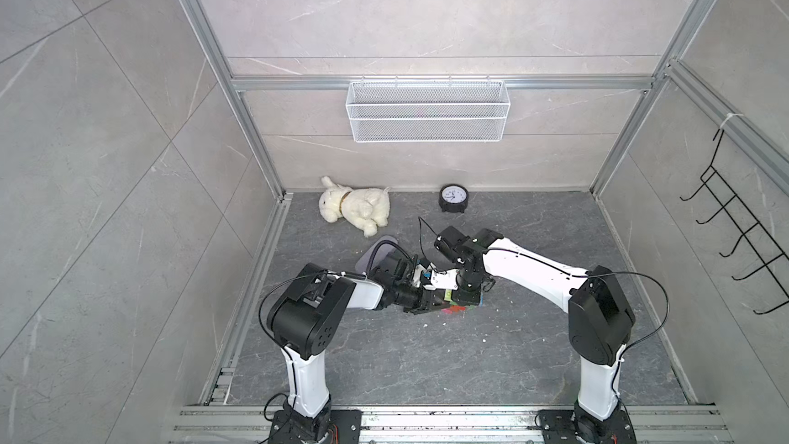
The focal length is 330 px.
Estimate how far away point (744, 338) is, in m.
0.711
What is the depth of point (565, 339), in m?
0.883
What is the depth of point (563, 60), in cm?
90.4
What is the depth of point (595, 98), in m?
0.990
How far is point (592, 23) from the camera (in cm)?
83.2
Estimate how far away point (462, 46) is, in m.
0.872
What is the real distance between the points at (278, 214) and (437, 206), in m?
0.573
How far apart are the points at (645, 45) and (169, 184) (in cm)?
121.8
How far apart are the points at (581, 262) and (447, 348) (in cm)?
50.3
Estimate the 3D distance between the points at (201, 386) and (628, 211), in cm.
137.0
